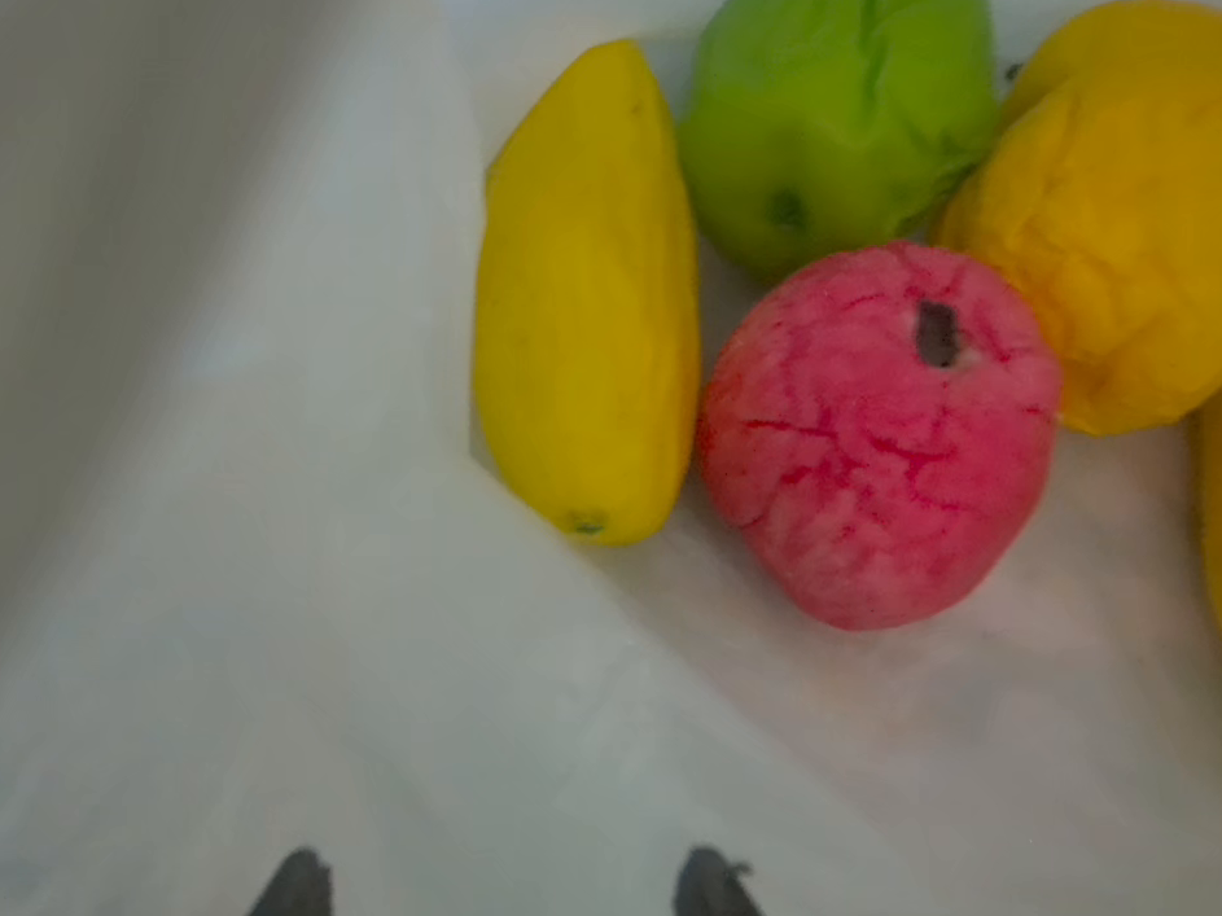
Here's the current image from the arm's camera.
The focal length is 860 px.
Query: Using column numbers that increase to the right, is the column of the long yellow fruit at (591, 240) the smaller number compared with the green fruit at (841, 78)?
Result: yes
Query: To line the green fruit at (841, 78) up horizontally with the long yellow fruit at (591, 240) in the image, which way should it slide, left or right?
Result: left
